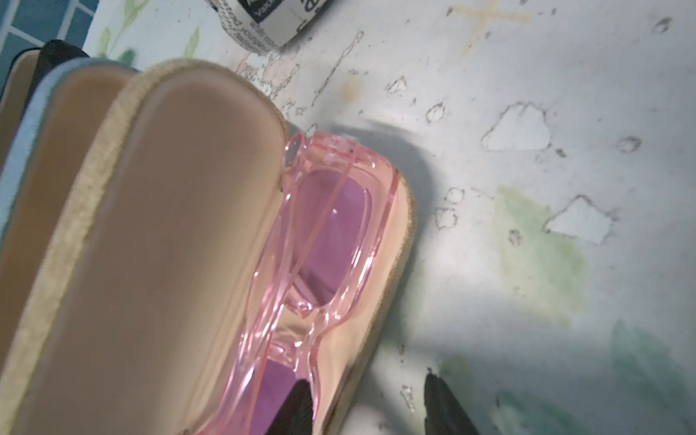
I'd like the distance from the camera to the surface at x=536, y=266. A rough figure will do.

89 millimetres

Is the surface at x=300, y=84 less than 300 millimetres away from where the picture was taken? Write 1 for yes and 0 for no.

1

Distance from the surface at x=300, y=84 to the surface at x=536, y=266? A rough figure will do.

136 millimetres

How far is the surface at x=533, y=416 to the surface at x=260, y=28? A rough figure will do.

168 millimetres

Compared with the surface at x=260, y=28, is the surface at x=533, y=416 closer to the camera? Write 1 for yes and 0 for no.

1

Tell me how far into the scene the surface at x=647, y=313 sits, measured from the camera. A rough figure will do.

74 millimetres

